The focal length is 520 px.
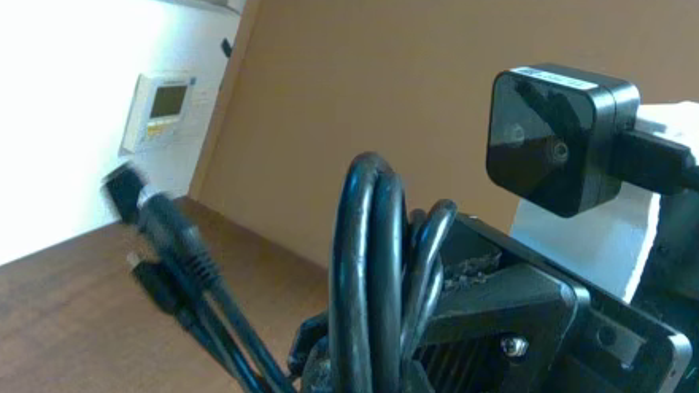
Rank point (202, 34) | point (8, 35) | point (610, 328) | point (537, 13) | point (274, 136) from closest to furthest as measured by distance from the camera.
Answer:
point (610, 328) → point (8, 35) → point (537, 13) → point (202, 34) → point (274, 136)

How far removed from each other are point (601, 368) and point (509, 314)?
38 mm

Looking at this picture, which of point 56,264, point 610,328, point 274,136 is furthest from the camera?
point 274,136

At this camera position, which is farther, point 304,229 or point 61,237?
point 304,229

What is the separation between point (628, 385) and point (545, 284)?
3.8cm

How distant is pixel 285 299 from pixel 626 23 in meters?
0.688

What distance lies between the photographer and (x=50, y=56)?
23.79 inches

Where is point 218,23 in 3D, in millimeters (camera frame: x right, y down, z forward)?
(-220, -292, 888)

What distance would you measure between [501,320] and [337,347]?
80 millimetres

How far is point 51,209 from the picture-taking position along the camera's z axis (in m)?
0.720

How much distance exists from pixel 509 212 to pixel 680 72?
0.335 meters

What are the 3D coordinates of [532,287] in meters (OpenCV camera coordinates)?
(0.056, 0.028, 0.153)

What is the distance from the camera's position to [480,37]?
831 millimetres

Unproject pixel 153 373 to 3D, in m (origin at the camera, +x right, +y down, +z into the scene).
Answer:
(-0.230, 0.208, 0.615)

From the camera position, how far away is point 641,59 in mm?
764

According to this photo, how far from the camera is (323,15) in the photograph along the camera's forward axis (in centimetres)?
90.9

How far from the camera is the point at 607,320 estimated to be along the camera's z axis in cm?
15.5

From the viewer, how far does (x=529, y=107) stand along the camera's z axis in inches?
6.62

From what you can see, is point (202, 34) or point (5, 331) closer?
point (5, 331)

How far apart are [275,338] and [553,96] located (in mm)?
666

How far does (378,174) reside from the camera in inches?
3.75

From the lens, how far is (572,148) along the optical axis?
156 mm

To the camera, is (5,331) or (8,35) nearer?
(8,35)
